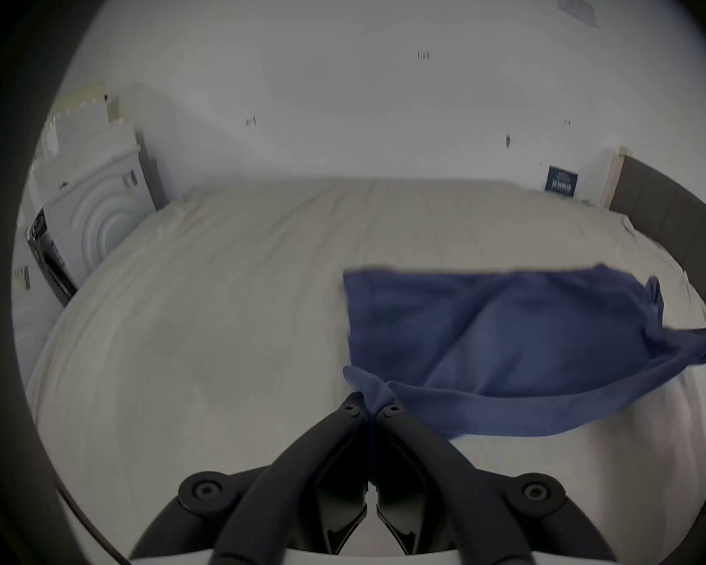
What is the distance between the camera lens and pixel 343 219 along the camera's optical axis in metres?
0.49

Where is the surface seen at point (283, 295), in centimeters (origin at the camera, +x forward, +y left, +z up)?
(31.6, 9.5, -1.7)

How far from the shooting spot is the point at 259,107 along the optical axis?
706 millimetres

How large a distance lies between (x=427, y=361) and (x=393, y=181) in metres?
0.65

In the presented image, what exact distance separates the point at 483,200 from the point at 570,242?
0.27 m

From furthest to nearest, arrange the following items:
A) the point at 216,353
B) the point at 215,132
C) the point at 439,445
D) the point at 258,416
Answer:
the point at 215,132
the point at 216,353
the point at 258,416
the point at 439,445

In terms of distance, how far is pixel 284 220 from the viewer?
0.51 metres

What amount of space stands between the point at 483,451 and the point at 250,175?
3.628 feet

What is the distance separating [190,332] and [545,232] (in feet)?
2.35

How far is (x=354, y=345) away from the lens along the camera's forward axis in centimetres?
23.7

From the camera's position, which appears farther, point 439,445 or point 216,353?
point 216,353

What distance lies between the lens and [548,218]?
486 millimetres

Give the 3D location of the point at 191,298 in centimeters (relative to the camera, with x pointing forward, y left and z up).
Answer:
(32.6, 26.1, -2.4)

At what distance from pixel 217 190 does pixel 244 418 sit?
93.4cm

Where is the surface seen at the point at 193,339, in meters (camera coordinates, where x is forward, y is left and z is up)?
(0.265, 0.214, -0.072)

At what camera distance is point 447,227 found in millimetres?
439

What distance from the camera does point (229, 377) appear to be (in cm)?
22.3

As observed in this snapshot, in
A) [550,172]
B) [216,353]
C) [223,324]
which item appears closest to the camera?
[216,353]

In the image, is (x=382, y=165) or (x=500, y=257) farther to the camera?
(x=382, y=165)

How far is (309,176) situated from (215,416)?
2.895 feet

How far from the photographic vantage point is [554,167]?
664 millimetres

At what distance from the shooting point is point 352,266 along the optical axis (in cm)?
35.3

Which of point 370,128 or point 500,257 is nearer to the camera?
point 500,257
